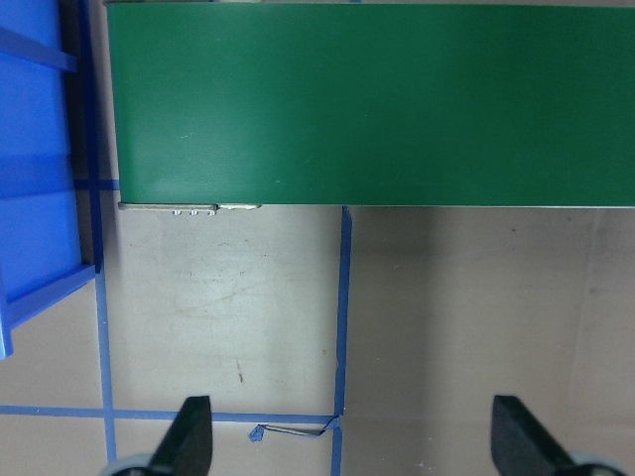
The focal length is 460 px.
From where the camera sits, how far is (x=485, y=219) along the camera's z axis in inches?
17.68

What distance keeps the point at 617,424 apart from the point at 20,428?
2.137ft

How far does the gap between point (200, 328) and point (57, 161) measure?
0.207 m

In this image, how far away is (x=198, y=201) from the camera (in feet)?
1.240

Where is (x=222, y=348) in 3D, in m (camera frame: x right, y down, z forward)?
(-0.107, 0.114, 0.481)

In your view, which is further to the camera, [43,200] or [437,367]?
[437,367]

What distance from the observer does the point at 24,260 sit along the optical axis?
36.8 cm

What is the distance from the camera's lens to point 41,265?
0.392 m

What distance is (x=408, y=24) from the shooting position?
0.352 m

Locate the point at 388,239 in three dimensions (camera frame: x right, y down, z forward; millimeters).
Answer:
(61, 1, 454)

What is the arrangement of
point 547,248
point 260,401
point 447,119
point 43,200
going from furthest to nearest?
point 260,401, point 547,248, point 43,200, point 447,119

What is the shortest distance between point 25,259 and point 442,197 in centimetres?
33.9

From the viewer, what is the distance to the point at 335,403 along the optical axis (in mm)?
493

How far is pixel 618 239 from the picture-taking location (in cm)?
45.3

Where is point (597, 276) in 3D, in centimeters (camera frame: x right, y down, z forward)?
(27.2, 3.8, 46.2)

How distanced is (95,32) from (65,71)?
46 mm

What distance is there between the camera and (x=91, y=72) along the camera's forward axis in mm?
421

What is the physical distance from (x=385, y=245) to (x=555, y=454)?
34.8cm

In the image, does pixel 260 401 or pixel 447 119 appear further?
pixel 260 401

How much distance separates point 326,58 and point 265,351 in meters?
0.292

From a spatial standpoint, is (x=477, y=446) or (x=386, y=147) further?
(x=477, y=446)

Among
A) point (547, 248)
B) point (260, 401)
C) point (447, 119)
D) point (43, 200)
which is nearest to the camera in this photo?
point (447, 119)

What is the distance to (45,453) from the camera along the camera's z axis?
0.512 metres
